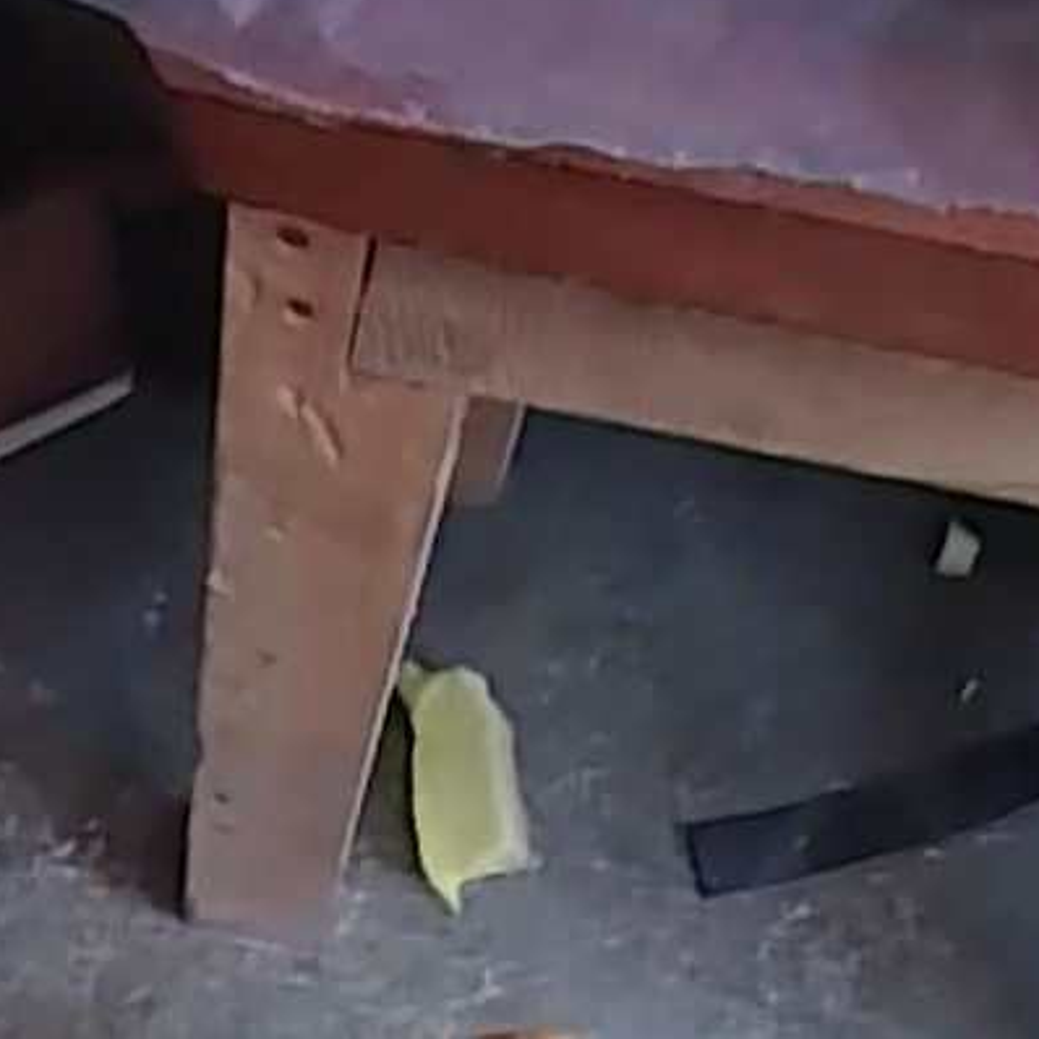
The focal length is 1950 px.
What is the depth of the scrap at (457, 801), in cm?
77.7
